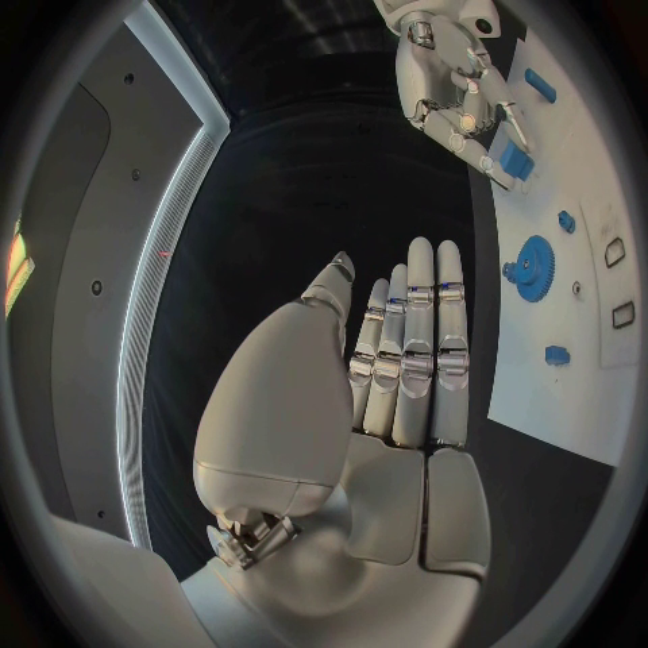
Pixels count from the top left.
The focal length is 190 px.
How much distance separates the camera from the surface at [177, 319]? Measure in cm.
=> 89.8 centimetres
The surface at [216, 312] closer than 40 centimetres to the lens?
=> no
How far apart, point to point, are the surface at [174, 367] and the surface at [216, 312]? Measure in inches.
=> 18.0 inches
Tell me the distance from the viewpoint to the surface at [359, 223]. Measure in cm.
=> 62.2 centimetres
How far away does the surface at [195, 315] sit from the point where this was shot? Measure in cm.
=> 84.1 centimetres
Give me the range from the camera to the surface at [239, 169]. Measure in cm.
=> 90.7 centimetres
